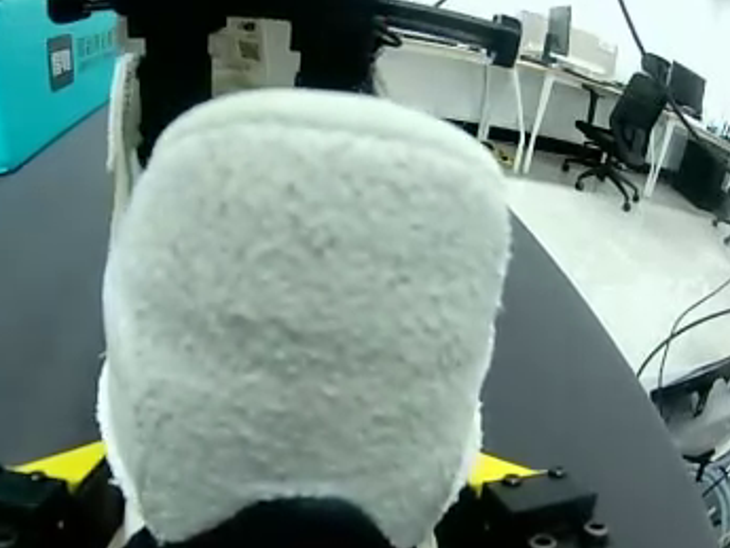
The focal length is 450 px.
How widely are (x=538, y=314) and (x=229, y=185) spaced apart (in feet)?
0.692

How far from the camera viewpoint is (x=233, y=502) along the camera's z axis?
0.056 m

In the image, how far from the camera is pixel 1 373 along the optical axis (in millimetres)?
130

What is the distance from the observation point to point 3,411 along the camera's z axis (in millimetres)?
116

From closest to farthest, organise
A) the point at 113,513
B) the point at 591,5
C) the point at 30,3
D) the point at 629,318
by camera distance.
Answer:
the point at 113,513 → the point at 30,3 → the point at 629,318 → the point at 591,5

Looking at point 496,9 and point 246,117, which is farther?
point 496,9

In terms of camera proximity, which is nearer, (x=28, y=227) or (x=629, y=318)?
(x=28, y=227)

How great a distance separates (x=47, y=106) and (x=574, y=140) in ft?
12.466

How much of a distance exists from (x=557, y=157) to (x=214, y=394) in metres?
3.757

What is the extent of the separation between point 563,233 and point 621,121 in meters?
1.042

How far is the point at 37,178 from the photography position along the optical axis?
275 mm

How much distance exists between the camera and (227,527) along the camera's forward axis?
0.056 meters

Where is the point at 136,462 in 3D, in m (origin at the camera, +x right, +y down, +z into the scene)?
(-0.033, 0.028, 0.055)

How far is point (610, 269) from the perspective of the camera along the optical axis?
76.84 inches

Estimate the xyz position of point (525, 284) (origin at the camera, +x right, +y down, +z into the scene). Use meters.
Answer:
(0.094, 0.005, 0.249)

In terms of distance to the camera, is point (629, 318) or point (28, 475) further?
point (629, 318)

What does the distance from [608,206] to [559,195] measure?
427mm

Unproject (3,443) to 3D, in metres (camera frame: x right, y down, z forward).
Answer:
(-0.120, 0.059, 0.106)

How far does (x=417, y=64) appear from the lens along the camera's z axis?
299.3cm

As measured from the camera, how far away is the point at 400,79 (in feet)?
10.001

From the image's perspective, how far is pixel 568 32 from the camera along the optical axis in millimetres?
2411

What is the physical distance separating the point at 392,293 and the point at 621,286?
2.145 meters

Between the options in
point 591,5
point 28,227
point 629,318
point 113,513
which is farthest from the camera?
point 591,5
